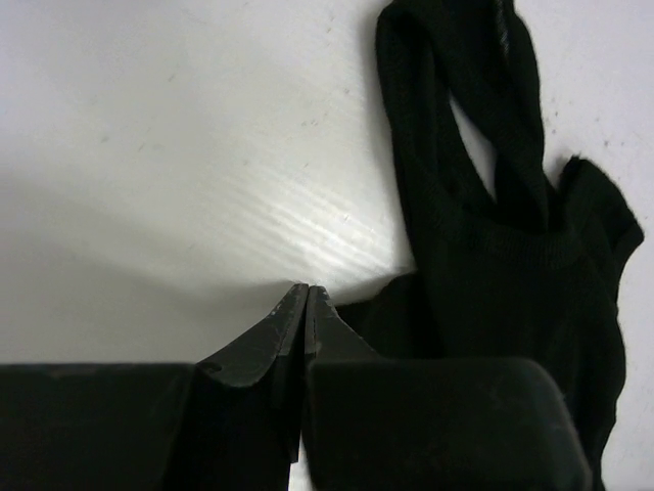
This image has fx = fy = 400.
**What's the depth of pixel (489,153) in this frame?**
Approx. 182 mm

**I'd like the distance from the camera to pixel (550,47).**
Approx. 191 mm

**Tell me the distance from the camera to pixel (553,343).**
Approx. 167 mm

**Can you see whether pixel (220,160) or pixel (581,337) is farther from the camera?**
Pixel (581,337)

